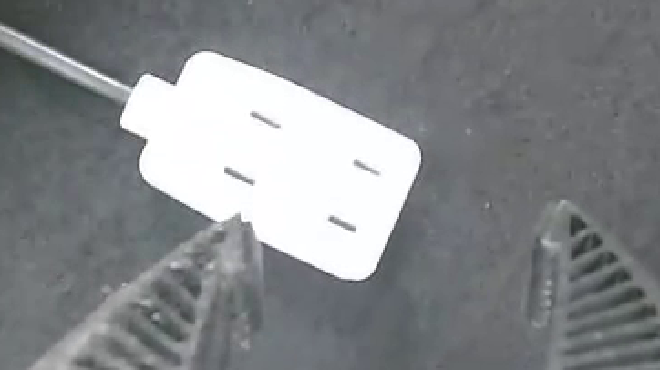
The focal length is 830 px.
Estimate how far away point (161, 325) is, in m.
0.103
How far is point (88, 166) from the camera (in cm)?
16.9
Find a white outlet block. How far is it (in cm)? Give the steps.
Position in the image: (278, 161)
Edge pixels: (132, 94), (396, 218)
Size in the image = sqrt((396 - 132)^2 + (218 - 94)^2) = 292 px
Physical size ≈ 5.7 cm
Depth = focal length * physical size / size in the image = 830 * 5.7 / 292 = 16.2 cm
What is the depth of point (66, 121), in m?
0.170
